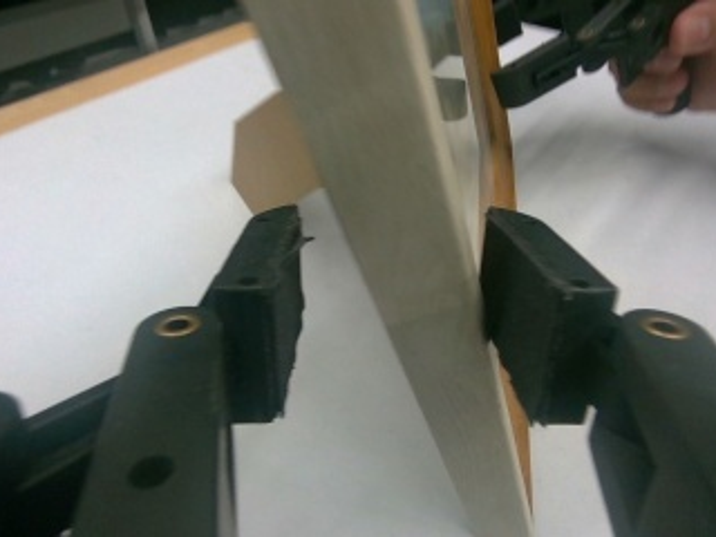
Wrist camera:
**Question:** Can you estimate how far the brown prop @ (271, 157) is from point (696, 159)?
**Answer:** Approx. 30.4cm.

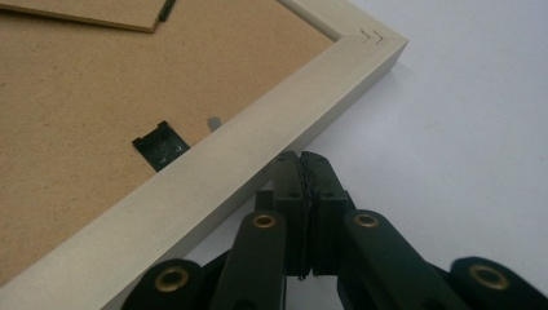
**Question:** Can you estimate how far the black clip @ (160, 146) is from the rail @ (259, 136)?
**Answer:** Approx. 3.6cm.

